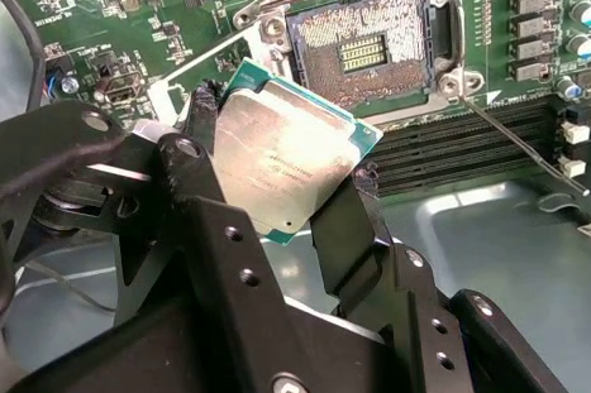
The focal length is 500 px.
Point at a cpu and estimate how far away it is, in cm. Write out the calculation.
Pixel: (281, 151)
Edges: (219, 90), (332, 193)
Span in pixels = sqrt((332 - 219)**2 + (193 - 90)**2) = 153 px
Real span ~ 4.5 cm
Depth = focal length * real span / span in pixels = 500 * 4.5 / 153 = 14.7 cm
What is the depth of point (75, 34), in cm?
22.2
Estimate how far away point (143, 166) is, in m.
0.115
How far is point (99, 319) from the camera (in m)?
0.268
